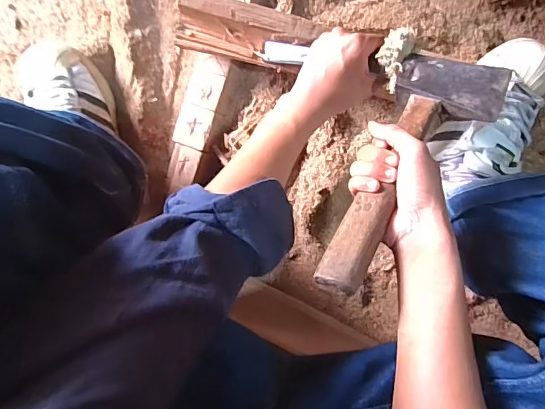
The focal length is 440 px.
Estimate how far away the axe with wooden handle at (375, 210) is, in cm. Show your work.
Edges: (448, 58), (348, 296)
Actual size ≈ 23.4 cm
Apparent size = sqrt((448 - 348)^2 + (296 - 58)^2) = 258 px
Depth = focal length * actual size / apparent size = 440 * 23.4 / 258 = 39.9 cm
